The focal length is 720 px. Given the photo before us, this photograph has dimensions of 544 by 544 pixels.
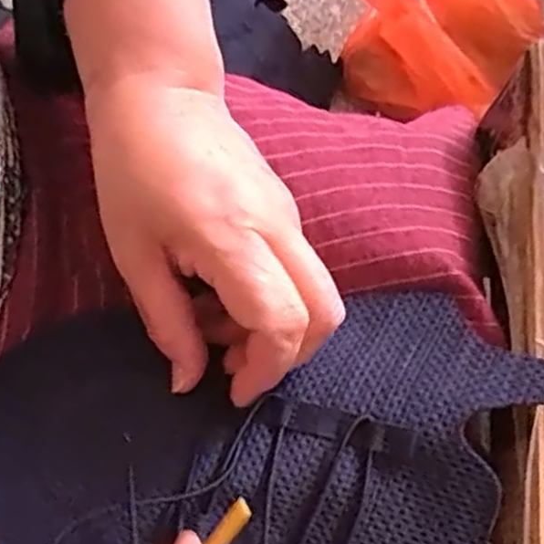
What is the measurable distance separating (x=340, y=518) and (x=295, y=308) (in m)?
0.093

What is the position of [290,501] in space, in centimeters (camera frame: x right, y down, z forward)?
(0.8, 9.4, 28.6)

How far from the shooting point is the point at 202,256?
0.873 feet

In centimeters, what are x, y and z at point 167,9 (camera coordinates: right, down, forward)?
(-4.1, -10.3, 29.6)

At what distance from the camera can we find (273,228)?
27.1 cm

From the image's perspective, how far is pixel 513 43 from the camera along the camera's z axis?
0.776 m

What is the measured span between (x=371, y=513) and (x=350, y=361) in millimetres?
64

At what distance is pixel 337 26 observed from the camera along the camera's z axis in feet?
2.855

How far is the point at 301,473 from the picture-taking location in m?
0.286

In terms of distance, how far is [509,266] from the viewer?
13.28 inches

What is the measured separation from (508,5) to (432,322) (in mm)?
563

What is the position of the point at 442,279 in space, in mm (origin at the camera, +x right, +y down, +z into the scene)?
(78, 4, 328)

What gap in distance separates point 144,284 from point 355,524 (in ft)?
0.428

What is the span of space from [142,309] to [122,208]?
1.66 inches

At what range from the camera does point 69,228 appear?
36.5 cm

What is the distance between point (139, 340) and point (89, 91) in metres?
0.111

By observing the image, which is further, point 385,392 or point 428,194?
point 428,194

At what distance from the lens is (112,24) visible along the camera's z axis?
29.1 centimetres

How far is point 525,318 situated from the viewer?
0.320 metres
